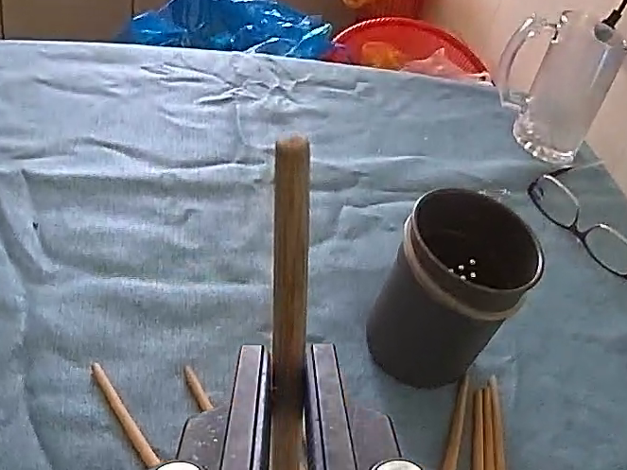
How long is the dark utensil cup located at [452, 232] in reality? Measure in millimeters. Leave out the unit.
125
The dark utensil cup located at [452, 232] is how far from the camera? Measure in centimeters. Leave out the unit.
34.2
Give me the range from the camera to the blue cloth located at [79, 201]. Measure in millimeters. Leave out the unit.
409
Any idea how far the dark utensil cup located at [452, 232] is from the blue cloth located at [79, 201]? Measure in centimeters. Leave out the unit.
26.1
